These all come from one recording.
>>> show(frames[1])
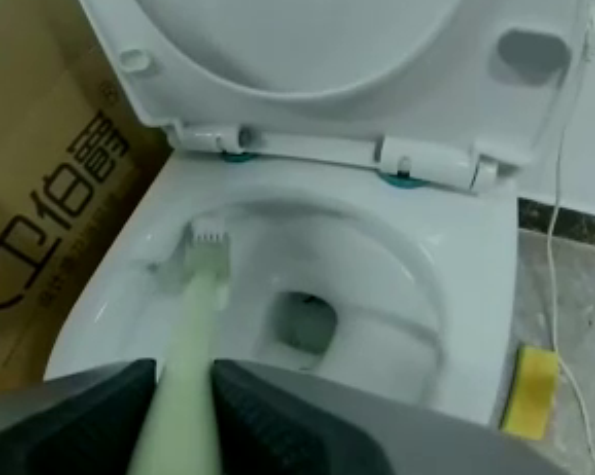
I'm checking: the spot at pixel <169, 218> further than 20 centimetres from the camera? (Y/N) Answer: Y.
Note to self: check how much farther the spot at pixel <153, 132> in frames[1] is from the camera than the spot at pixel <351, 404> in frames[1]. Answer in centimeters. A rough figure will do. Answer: Approx. 34 centimetres.
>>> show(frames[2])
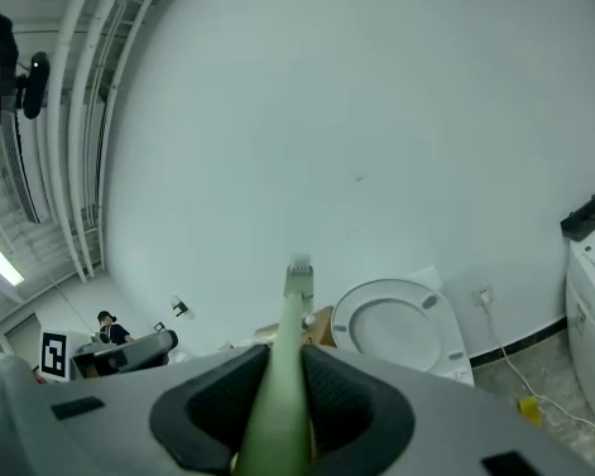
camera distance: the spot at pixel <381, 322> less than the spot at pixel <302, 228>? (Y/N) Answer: Y.
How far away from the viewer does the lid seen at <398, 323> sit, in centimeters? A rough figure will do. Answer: Approx. 46 centimetres.
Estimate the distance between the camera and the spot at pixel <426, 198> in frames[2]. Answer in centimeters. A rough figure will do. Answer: Approx. 53 centimetres.
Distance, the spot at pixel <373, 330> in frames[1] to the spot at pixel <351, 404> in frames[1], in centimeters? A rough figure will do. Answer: Approx. 28 centimetres.
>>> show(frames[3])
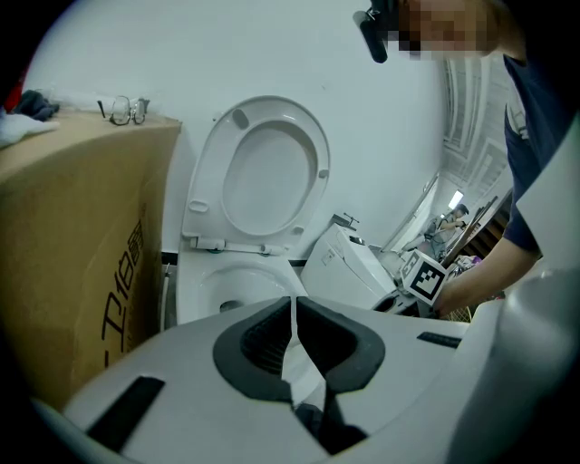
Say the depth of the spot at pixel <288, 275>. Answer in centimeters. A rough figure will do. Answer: Approx. 45 centimetres.
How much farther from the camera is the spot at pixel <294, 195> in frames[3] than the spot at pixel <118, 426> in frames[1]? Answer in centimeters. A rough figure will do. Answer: 32 centimetres.
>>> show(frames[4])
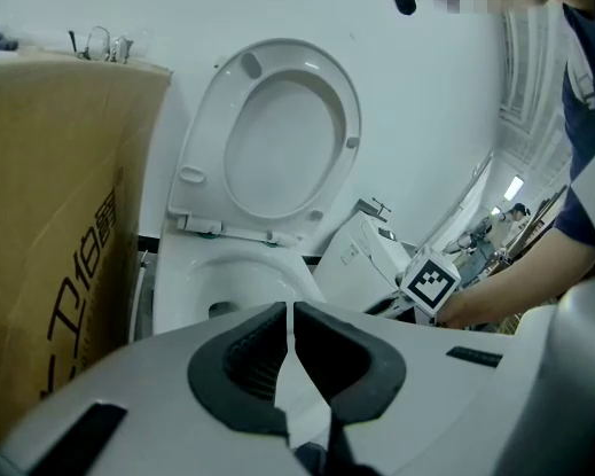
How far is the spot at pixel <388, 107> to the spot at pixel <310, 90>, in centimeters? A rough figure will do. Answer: Approx. 57 centimetres.
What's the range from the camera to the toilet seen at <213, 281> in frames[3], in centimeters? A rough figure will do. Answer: Approx. 36 centimetres.
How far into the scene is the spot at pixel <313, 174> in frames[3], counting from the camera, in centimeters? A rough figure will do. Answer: Approx. 38 centimetres.
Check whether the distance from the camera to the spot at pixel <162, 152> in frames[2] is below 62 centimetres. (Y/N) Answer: N.
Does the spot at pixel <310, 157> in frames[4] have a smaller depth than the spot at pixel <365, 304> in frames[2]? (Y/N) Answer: Y.
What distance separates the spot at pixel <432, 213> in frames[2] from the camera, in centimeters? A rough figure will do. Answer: Approx. 54 centimetres.
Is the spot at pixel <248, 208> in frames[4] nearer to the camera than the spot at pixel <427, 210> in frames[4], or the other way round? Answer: The spot at pixel <248, 208> in frames[4].
